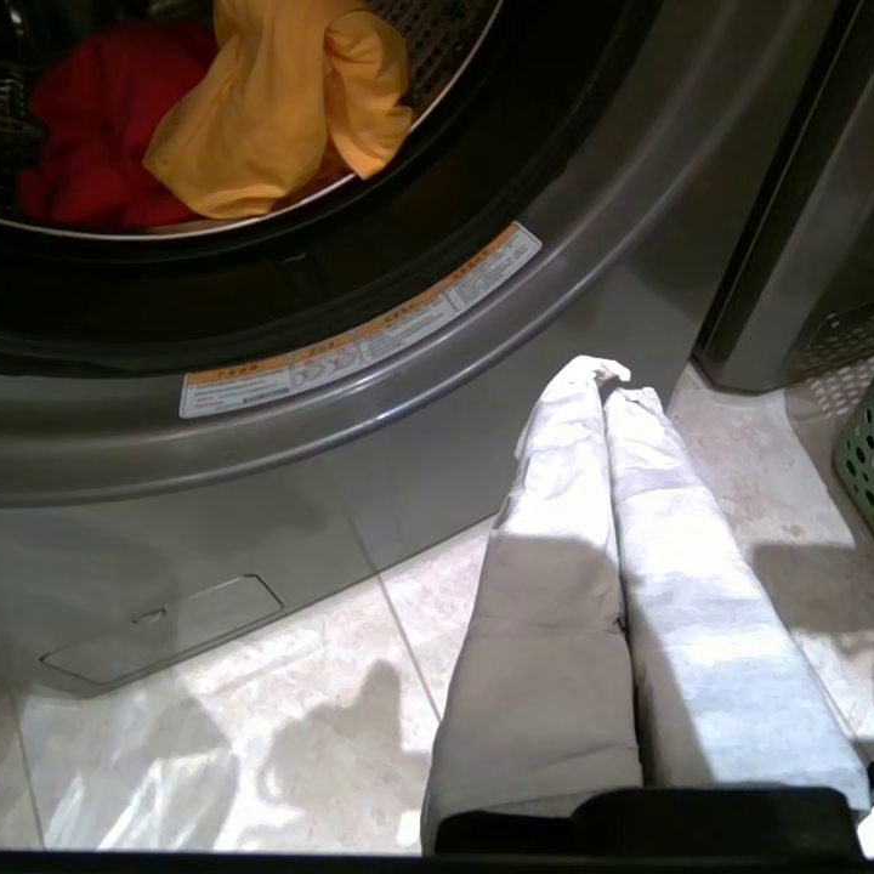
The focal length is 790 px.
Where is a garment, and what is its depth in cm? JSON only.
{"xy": [293, 107], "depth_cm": 40.7}
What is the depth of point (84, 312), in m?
0.372
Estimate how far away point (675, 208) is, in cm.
49.1
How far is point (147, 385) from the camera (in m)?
0.403
